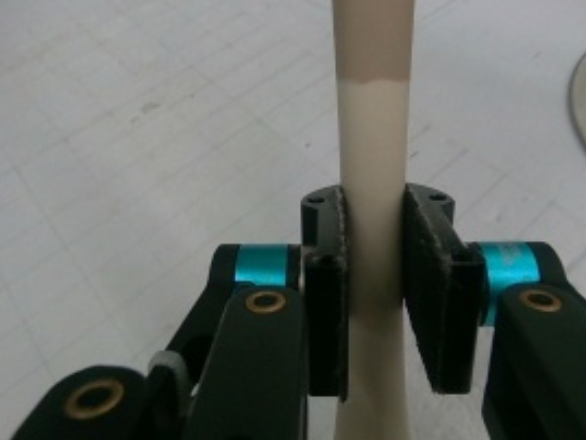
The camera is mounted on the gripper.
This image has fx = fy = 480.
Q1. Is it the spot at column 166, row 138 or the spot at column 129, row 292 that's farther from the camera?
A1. Looks like the spot at column 166, row 138.

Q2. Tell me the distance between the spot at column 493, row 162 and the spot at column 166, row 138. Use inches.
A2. Looks like 5.6 inches.

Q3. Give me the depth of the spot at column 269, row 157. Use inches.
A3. Approximately 7.9 inches.

